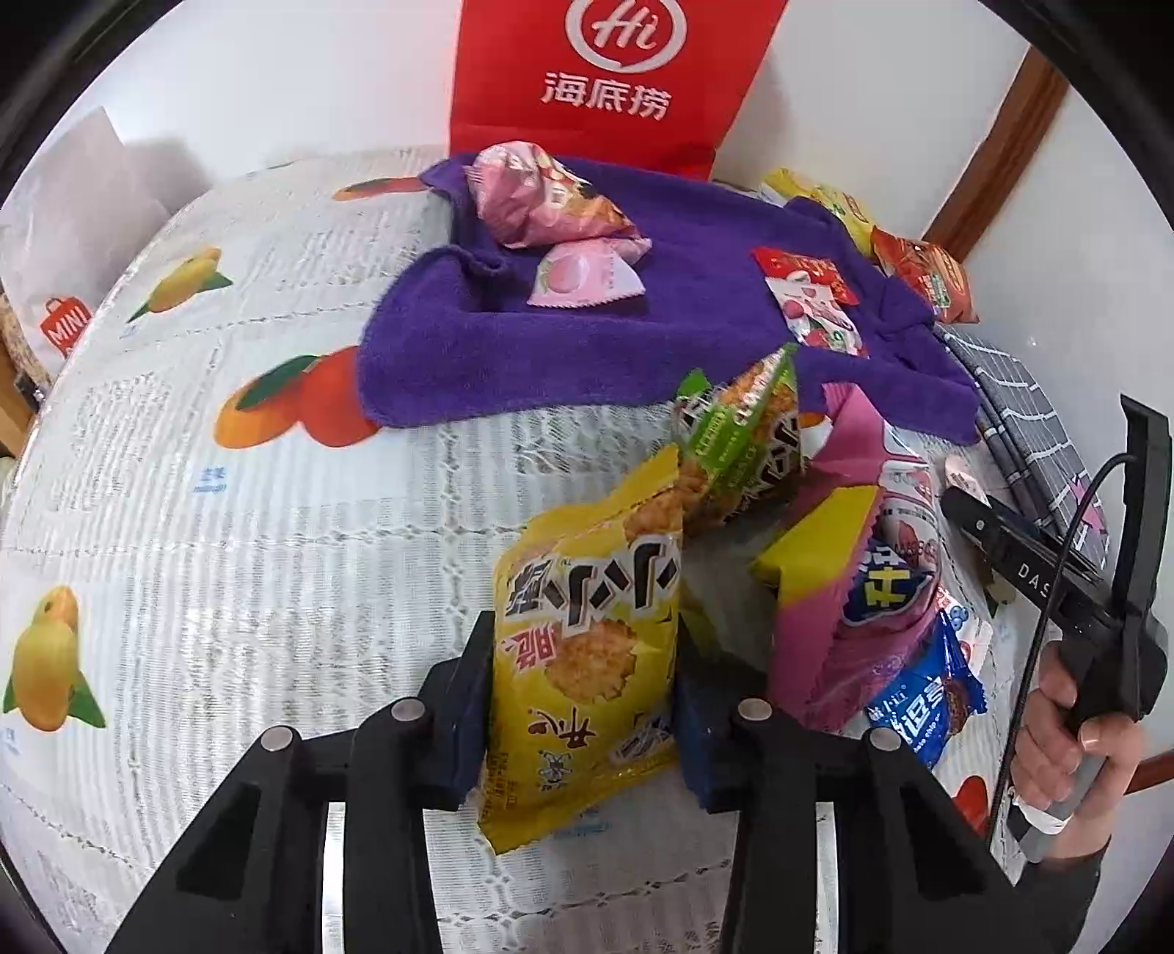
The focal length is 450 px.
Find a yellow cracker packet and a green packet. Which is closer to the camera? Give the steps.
Yellow cracker packet: at (588, 646), depth ≈ 8.7 cm
Green packet: at (742, 448), depth ≈ 12.3 cm
Comparison: 8.7 < 12.3
Closer: yellow cracker packet
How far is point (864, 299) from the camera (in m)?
0.280
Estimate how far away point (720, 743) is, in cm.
7.1
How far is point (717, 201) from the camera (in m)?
0.278
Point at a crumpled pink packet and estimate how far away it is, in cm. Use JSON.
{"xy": [536, 195], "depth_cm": 18.0}
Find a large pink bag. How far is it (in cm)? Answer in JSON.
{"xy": [844, 588], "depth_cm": 8.4}
